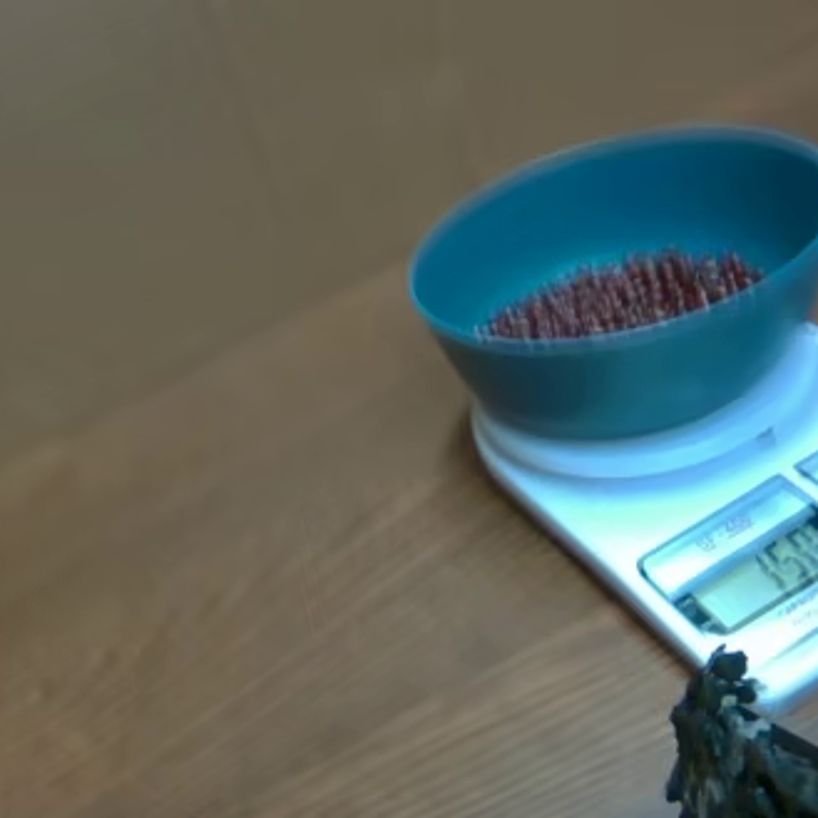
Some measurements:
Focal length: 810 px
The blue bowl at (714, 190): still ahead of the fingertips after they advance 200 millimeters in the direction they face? Yes
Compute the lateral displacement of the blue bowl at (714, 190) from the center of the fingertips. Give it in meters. Right: 0.188 meters
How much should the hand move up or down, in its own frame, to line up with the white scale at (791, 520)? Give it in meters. Down: 0.077 meters
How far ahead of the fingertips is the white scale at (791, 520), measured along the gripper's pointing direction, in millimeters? 177 millimeters
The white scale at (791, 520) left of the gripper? No
